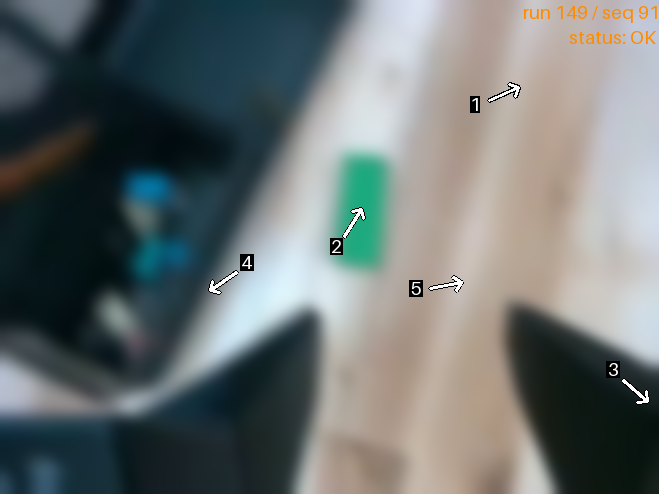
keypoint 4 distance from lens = 20.1cm.
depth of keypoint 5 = 19.1cm.
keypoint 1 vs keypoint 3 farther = Keypoint 1.
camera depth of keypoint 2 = 19.5cm.
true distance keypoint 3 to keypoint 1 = 17.6cm.
